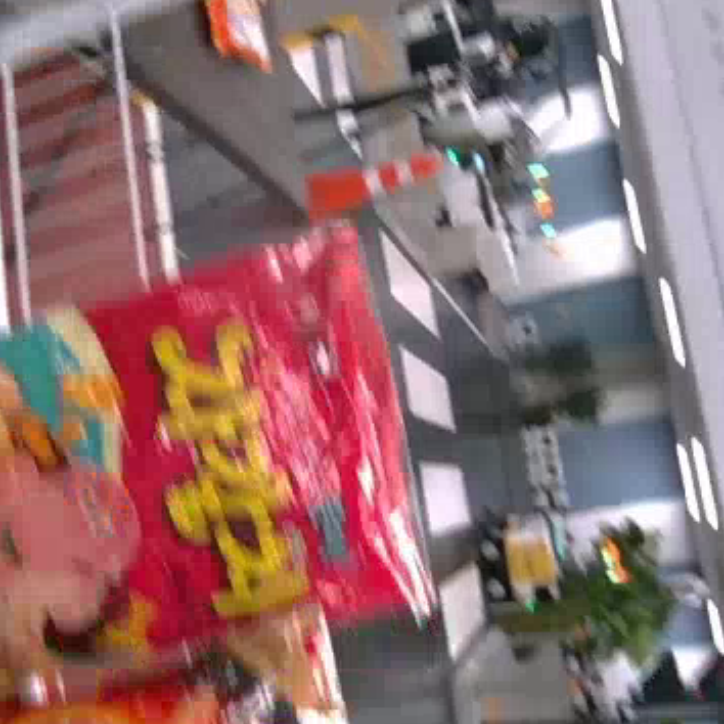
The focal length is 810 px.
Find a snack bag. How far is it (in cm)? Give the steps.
Location: (140, 475)
Opposite edges: (102, 305), (191, 646)
Size in pixels = √((191 − 102)² + (646 − 305)²) = 352 px
Actual size ≈ 15.8 cm
Distance = focal length × actual size / size in pixels = 810 × 15.8 / 352 = 36.4 cm
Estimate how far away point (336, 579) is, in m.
0.36
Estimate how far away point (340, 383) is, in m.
0.37
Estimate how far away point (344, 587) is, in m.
0.36
